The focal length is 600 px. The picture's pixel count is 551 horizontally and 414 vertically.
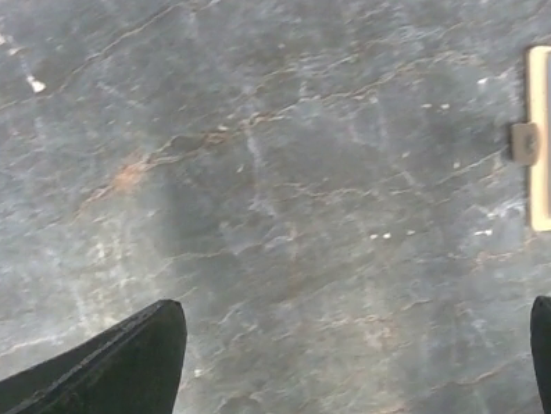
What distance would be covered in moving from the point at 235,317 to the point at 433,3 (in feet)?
0.646

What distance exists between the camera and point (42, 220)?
0.300 m

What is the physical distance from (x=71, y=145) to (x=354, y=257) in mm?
150

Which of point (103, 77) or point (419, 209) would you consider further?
point (419, 209)

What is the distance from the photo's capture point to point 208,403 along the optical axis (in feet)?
1.030

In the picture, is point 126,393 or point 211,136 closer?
point 126,393

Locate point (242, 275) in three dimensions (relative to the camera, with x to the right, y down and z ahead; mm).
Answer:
(-16, 36, 313)

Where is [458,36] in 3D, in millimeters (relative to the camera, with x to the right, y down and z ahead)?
(100, -93, 321)

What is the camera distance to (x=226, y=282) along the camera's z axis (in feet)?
1.025

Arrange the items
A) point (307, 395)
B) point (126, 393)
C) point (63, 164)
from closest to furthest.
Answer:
point (126, 393) < point (63, 164) < point (307, 395)

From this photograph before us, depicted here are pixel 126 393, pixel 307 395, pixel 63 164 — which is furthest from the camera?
pixel 307 395

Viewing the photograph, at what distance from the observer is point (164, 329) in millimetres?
137

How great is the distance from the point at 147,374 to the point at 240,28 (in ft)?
0.718

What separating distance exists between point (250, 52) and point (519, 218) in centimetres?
17.5

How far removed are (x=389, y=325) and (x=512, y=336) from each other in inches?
3.06

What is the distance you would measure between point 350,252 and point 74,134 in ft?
0.482

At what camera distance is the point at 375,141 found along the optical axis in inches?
12.54

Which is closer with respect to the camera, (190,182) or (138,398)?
(138,398)

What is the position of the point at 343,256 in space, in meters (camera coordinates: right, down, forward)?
(0.037, 0.026, 0.319)

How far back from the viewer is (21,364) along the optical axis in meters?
0.302

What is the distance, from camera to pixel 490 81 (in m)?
0.325

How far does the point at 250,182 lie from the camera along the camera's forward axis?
12.26 inches

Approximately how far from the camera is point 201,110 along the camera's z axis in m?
0.307
